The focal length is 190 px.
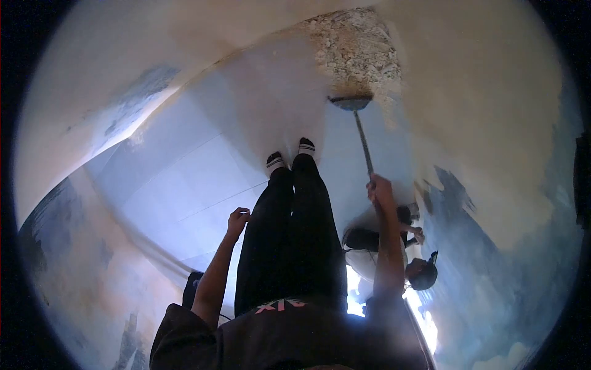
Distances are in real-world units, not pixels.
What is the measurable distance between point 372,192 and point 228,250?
1.539ft

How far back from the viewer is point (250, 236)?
730 millimetres

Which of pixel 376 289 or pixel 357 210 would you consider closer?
pixel 376 289

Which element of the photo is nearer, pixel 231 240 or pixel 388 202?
pixel 388 202

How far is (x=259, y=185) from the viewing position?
1.23m

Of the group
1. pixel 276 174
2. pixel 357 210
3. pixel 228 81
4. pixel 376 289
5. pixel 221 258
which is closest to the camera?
pixel 376 289

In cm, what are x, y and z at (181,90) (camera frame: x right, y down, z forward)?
(-72.0, -54.4, 85.5)

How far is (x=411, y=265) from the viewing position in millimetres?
1097

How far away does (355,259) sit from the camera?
1.37 metres

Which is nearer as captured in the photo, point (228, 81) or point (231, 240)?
point (231, 240)

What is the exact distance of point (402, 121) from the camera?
1092mm

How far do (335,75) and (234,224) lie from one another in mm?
892

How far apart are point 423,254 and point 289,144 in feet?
5.58

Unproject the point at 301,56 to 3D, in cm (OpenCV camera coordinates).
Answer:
(-0.4, -69.2, 88.1)

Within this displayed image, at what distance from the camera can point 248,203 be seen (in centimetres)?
126.5

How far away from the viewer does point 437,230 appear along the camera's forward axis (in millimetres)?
1134

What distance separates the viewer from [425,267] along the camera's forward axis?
3.366 ft

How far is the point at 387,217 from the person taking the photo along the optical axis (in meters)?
0.45

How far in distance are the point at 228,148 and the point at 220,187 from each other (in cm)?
28.9

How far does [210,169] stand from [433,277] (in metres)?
1.68

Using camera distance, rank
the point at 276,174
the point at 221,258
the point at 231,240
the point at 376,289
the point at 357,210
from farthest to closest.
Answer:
the point at 357,210 → the point at 276,174 → the point at 231,240 → the point at 221,258 → the point at 376,289

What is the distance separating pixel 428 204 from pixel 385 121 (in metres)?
0.71

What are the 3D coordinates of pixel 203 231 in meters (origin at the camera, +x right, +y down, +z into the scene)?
(-0.822, 0.416, 1.383)
